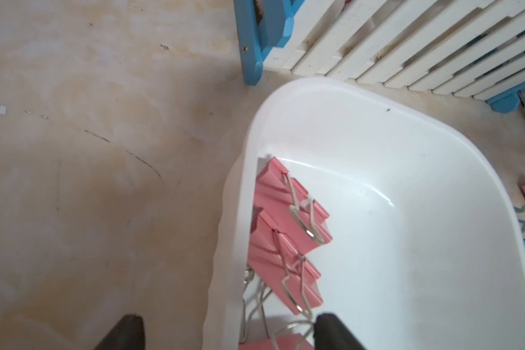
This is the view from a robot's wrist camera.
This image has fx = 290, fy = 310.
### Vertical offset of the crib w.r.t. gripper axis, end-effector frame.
7.7 centimeters up.

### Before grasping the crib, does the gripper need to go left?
No.

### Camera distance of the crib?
Approximately 20.5 centimeters.

